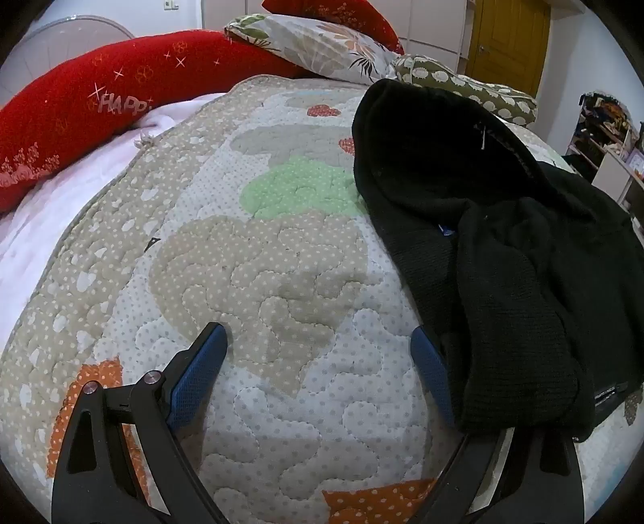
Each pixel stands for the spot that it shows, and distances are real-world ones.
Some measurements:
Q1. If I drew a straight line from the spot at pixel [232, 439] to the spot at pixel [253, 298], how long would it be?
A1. 6.6 cm

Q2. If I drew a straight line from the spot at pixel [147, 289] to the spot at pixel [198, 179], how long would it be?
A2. 10.8 cm

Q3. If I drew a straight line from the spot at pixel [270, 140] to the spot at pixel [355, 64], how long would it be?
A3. 38.5 cm

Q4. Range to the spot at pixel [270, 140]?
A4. 22.9 cm

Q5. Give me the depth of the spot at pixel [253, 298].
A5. 11.7 cm

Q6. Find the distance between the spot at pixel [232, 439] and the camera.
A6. 7.4 cm

